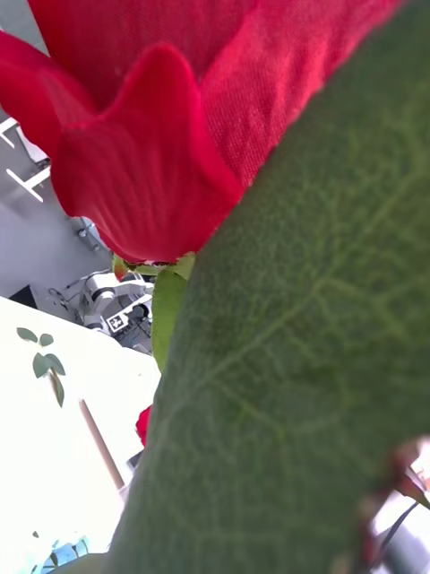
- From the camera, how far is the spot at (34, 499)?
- 41 cm.
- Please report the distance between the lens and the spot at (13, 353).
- 56 cm.
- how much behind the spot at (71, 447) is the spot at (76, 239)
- 415 cm.
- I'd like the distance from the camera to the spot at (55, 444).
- 51 cm.
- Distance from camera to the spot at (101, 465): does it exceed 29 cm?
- Yes.
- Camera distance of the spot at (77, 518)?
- 45 cm.
